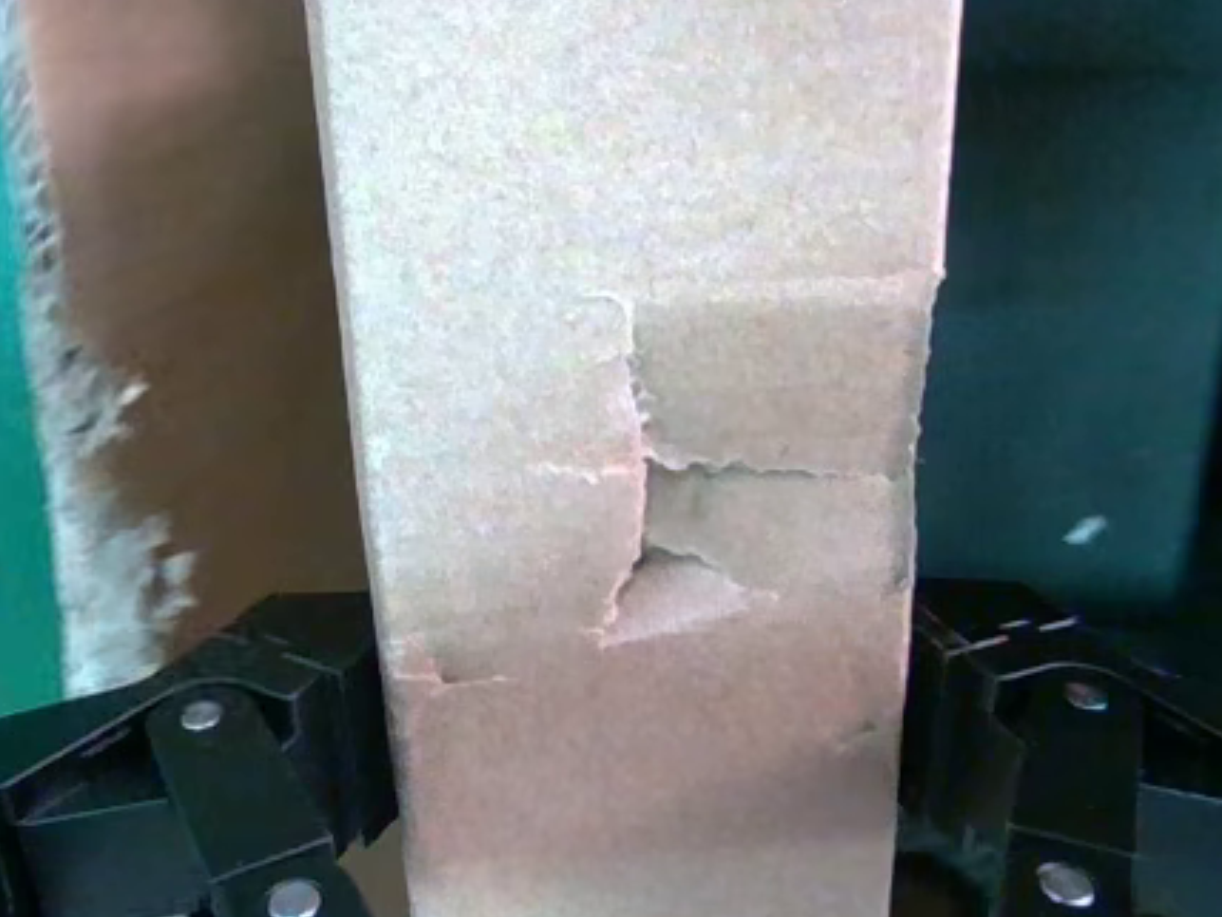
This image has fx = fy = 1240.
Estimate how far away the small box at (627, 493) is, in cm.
12.3
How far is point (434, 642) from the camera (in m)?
0.131
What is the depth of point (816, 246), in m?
0.115
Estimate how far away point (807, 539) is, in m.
0.126
